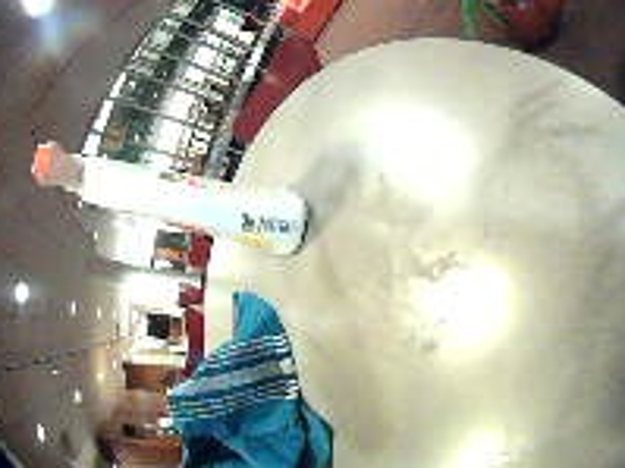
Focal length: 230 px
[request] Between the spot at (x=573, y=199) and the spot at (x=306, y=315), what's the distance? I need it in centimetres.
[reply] About 21.7 cm.
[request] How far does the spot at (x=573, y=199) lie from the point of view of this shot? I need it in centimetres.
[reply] 6.0 cm.
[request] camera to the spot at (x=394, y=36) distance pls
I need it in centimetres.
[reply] About 135.1 cm from the camera.
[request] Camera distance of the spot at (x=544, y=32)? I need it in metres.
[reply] It's roughly 0.383 m from the lens.
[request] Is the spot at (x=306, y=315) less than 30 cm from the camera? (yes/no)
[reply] Yes.
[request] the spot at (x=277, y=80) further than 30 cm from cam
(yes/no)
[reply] Yes.
